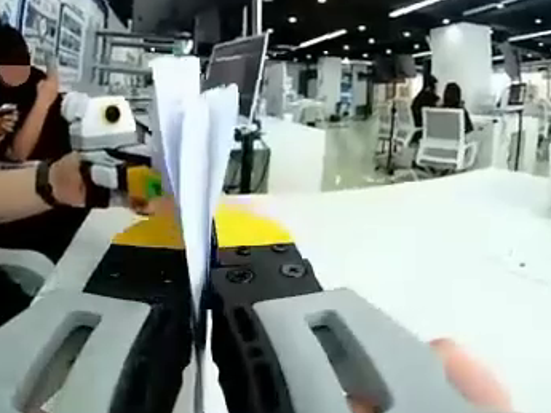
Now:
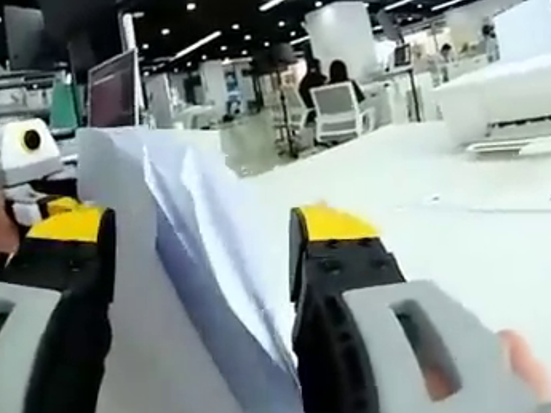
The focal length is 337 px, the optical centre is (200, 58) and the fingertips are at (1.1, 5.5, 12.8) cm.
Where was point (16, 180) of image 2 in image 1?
[93, 146]
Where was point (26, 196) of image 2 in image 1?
[104, 160]
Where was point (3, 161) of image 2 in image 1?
[83, 128]
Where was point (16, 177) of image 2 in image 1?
[93, 144]
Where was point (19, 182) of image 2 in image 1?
[96, 148]
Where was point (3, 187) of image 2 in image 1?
[80, 150]
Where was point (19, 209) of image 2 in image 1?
[97, 170]
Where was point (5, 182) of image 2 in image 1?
[82, 146]
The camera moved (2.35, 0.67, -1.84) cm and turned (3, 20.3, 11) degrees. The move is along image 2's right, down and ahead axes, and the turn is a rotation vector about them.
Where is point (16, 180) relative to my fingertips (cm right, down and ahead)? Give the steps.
Same point in image 1: (93, 146)
Lens distortion: too large to triangulate
Depth ≈ 27.8 cm
Right of the camera ≈ -17.9 cm
Down from the camera ≈ 12.0 cm
From the fingertips = (right, down, depth) - fingertips = (-17.9, 12.0, 27.8) - (1.1, 5.5, 12.8) = (-19.0, 6.5, 15.0) cm
Between the fingers? no
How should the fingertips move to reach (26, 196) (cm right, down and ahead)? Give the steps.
Same point in image 1: (104, 160)
Lens distortion: too large to triangulate
Depth ≈ 26.1 cm
Right of the camera ≈ -16.0 cm
Down from the camera ≈ 12.7 cm
From the fingertips = (right, down, depth) - fingertips = (-16.0, 12.7, 26.1) - (1.1, 5.5, 12.8) = (-17.1, 7.2, 13.3) cm
Between the fingers? no
